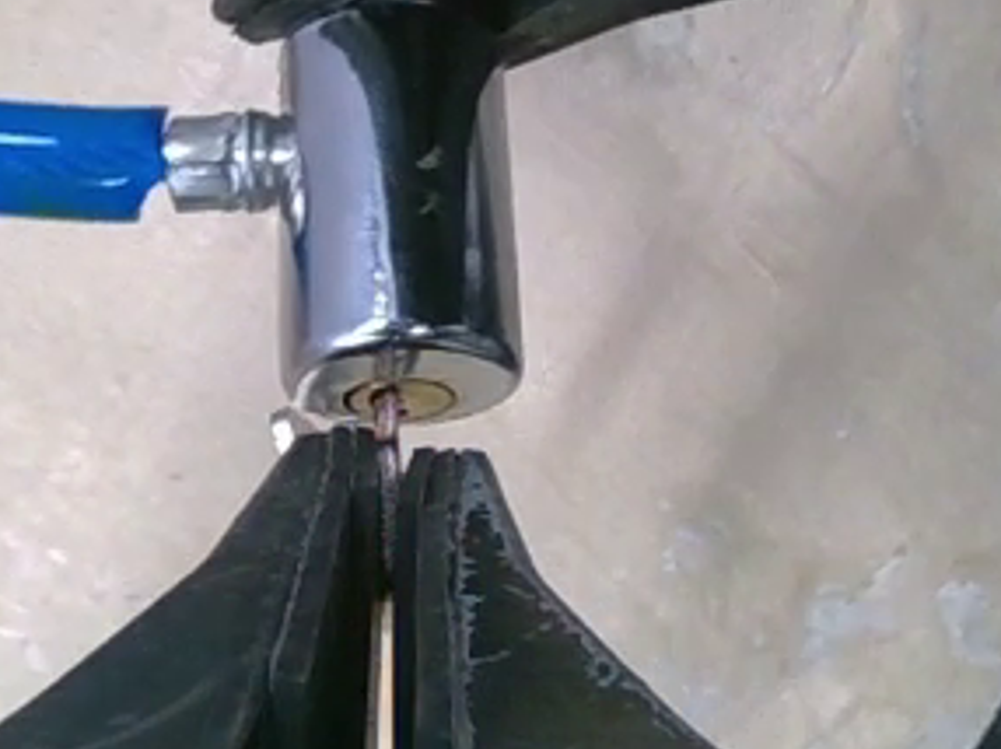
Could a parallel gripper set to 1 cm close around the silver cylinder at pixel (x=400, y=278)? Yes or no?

no

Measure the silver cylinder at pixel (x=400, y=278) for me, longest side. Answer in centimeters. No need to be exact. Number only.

4

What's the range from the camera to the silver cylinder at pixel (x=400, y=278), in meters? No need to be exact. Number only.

0.15

